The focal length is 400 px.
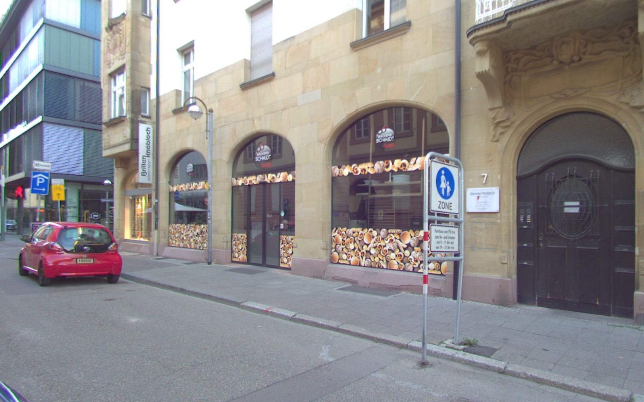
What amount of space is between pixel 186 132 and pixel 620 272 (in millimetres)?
12458

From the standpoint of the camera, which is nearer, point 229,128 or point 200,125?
point 229,128

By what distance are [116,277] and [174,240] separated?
4.73 meters

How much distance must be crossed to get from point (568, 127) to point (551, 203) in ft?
12.7

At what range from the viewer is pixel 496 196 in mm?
6433

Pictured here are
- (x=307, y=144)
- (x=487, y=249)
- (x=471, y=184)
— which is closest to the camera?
(x=487, y=249)

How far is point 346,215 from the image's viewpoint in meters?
9.58

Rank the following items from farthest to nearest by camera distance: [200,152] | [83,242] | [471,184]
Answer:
[471,184] → [200,152] → [83,242]

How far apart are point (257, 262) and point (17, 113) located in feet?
104

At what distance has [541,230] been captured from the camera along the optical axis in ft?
20.3

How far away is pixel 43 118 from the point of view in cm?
2618

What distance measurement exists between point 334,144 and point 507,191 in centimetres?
416

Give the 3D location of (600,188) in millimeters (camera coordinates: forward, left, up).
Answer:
(5709, -4114, 187)

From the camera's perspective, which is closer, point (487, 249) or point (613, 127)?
point (487, 249)

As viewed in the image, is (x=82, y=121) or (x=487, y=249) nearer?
(x=487, y=249)

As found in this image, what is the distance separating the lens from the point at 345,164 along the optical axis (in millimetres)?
9567

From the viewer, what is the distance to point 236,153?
11.9m

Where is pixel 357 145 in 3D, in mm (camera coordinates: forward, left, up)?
(12587, -1142, 1714)

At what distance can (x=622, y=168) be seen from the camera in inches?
216

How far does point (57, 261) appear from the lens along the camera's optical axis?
29.5ft

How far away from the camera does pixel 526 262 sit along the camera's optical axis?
6.31 meters

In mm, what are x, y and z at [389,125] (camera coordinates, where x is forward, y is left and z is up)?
(9895, -1699, 1835)

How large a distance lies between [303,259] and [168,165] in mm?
7763
